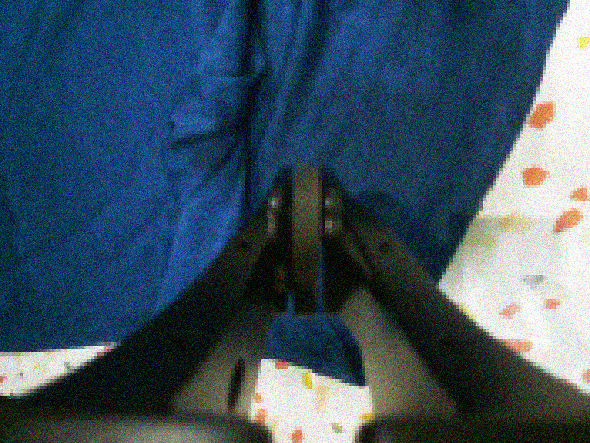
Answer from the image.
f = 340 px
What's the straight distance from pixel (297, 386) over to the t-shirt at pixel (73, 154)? I get 21.6 cm.
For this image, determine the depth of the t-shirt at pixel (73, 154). Maybe 24.0 cm.
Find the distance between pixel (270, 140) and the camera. I'd estimate 16.9 cm.
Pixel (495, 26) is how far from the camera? It's roughly 12.4 cm from the lens.
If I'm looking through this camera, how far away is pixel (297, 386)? The depth is 21.0 cm.
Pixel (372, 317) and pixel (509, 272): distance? About 11.0 cm, straight-line.
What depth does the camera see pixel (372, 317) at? Close to 7.6 cm.
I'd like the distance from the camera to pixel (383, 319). Looks like 6.9 cm.
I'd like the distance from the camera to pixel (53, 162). Close to 25.0 cm.
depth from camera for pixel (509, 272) Its depth is about 15.1 cm.
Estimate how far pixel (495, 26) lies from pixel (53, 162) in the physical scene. It comes to 28.1 cm.
